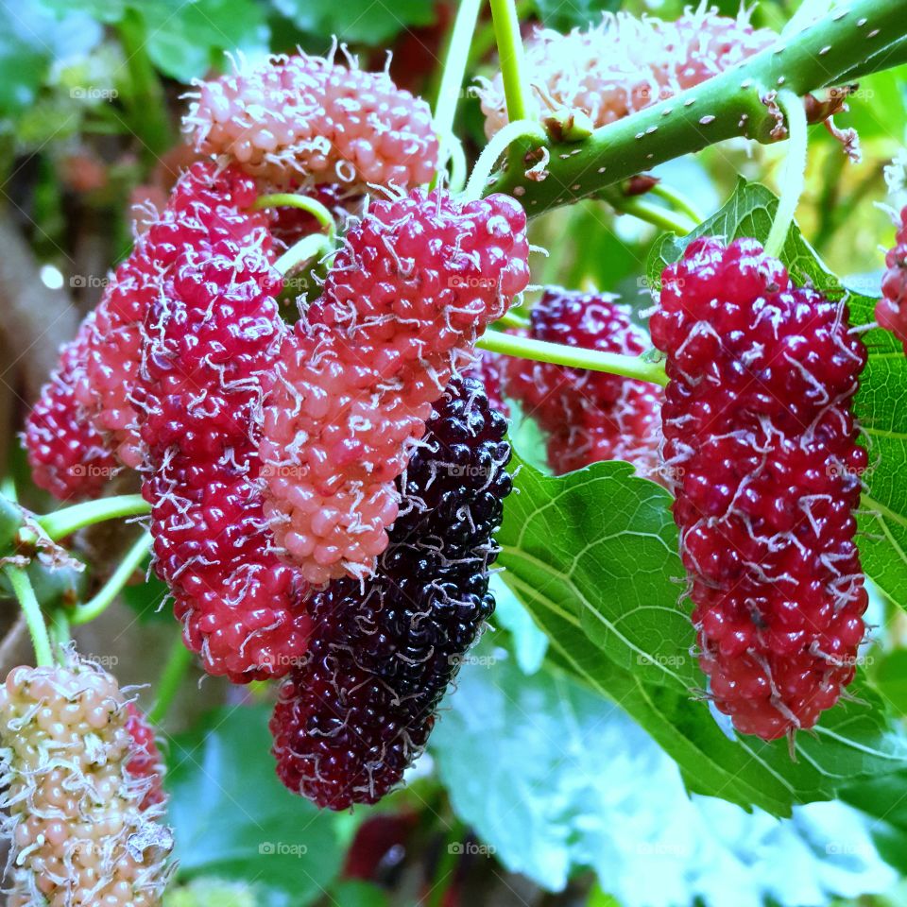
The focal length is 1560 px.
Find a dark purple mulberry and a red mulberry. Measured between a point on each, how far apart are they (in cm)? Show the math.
Dark purple mulberry: at (400, 616), depth ≈ 12.2 cm
Red mulberry: at (764, 481), depth ≈ 11.3 cm
Gap in the image plane ≈ 2.9 cm
Depth gap = 12.2 - 11.3 = 0.9 cm
Straight-line distance = sqrt(gap in the image plane^2 + depth gap^2) = sqrt(2.9^2 + 0.9^2) = 3.0 cm
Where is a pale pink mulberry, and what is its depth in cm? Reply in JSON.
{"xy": [381, 368], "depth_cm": 11.0}
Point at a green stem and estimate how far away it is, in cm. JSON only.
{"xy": [573, 357], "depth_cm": 12.9}
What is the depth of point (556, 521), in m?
0.149
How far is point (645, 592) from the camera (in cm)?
14.4
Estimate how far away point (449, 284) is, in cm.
10.9
